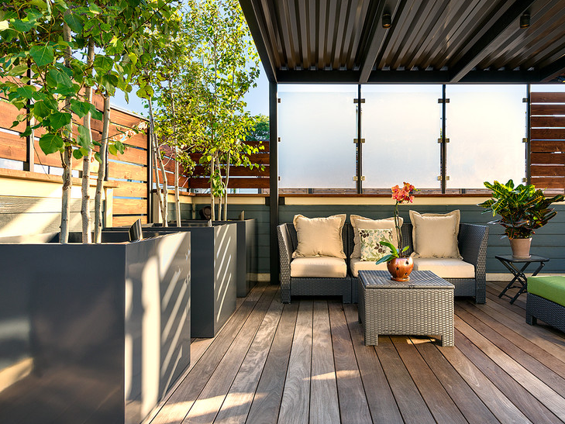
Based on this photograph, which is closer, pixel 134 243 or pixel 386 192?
pixel 134 243

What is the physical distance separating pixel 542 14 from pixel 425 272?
2532 millimetres

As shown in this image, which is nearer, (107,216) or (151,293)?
(151,293)

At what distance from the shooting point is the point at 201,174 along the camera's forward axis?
5.68 m

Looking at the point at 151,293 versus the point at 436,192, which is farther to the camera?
the point at 436,192

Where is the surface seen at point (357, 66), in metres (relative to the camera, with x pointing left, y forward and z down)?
(-0.96, 5.11, -1.85)

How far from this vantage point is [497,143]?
538cm

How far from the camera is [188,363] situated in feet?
8.48

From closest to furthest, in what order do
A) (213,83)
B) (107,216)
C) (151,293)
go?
(151,293) < (107,216) < (213,83)

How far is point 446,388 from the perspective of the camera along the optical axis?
2.21 m

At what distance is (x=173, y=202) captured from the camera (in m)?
4.87

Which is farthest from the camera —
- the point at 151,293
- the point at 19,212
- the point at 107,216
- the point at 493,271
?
the point at 493,271

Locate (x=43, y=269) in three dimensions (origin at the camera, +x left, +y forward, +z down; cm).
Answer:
(94, 166, 23)

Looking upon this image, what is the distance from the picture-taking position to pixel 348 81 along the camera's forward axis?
206 inches

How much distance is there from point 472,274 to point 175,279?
315 centimetres

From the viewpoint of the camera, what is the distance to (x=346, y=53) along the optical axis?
182 inches

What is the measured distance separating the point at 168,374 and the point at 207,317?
38.0 inches

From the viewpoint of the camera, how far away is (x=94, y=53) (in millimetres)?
1992

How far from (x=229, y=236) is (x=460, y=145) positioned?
11.6ft

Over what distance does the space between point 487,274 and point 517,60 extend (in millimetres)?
2725

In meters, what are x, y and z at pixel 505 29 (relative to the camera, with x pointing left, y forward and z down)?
(-2.05, 3.64, -1.67)

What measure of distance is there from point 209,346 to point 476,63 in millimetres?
4207

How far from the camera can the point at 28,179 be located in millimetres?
2523
